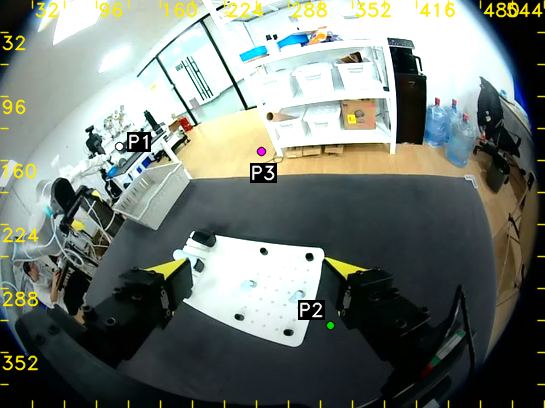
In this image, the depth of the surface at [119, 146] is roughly 164 centimetres.
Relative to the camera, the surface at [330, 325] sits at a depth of 19 centimetres.
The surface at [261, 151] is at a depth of 207 centimetres.
